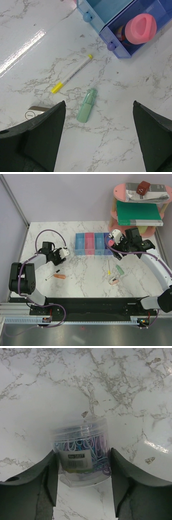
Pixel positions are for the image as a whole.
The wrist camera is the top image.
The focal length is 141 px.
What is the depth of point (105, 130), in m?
0.361
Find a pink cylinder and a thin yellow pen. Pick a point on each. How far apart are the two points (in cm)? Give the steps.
Pink cylinder: at (141, 28), depth ≈ 20.3 cm
Thin yellow pen: at (72, 73), depth ≈ 31.9 cm
Difference across the image ≈ 13.5 cm
Depth difference = 31.9 - 20.3 = 11.6 cm
Total distance = √(difference across the image² + depth difference²) = √(13.5² + 11.6²) = 17.8 cm
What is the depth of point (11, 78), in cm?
30.7
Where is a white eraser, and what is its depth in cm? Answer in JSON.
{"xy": [33, 113], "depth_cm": 29.9}
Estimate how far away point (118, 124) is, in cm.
36.5
